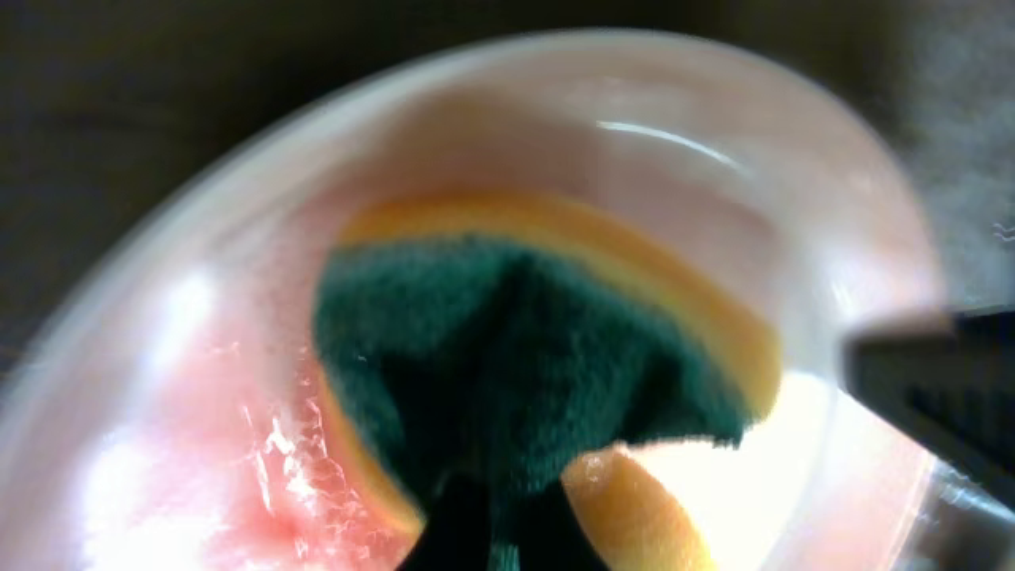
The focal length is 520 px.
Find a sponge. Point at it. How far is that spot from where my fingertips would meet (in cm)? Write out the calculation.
Where the fingertips would meet: pixel (506, 469), depth ≈ 9.5 cm
Sponge: pixel (527, 343), depth ≈ 9.7 cm
Forward = object depth - fingertip depth = 9.7 - 9.5 = 0.2 cm
Right of the fingertips ≈ 0.4 cm
Down from the fingertips ≈ -2.3 cm
Distance = √(forward² + right² + down²) = √(0.2² + 0.4² + (-2.3)²) = 2.3 cm
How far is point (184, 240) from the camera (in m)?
0.08
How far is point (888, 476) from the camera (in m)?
0.15
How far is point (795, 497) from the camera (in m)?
0.14
